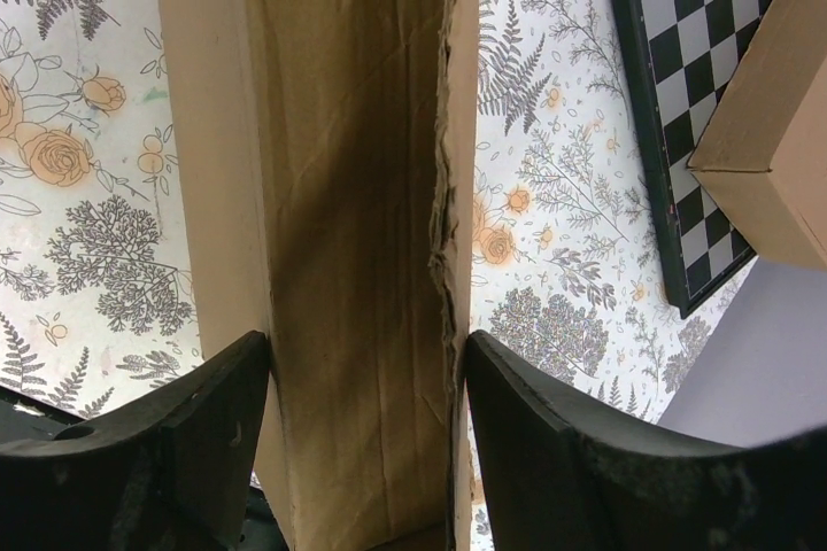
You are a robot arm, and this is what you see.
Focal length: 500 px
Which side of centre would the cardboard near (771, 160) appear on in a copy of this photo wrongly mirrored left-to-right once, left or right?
left
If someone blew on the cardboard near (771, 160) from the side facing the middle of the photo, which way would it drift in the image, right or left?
right
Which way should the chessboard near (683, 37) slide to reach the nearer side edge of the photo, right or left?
right
